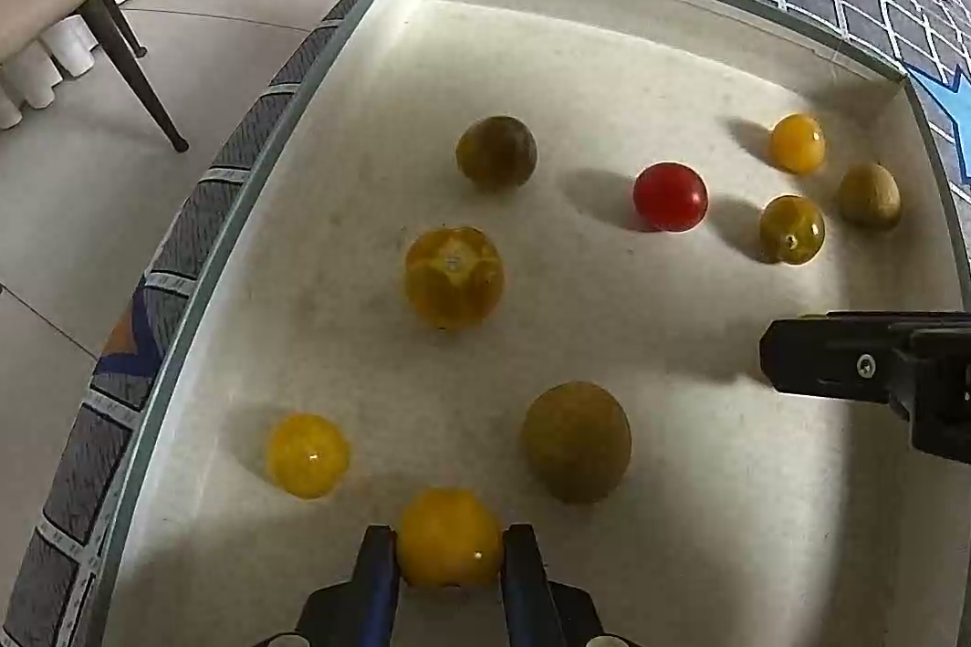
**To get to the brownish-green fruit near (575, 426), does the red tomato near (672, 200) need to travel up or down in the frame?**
down

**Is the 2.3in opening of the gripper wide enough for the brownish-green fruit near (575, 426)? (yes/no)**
yes

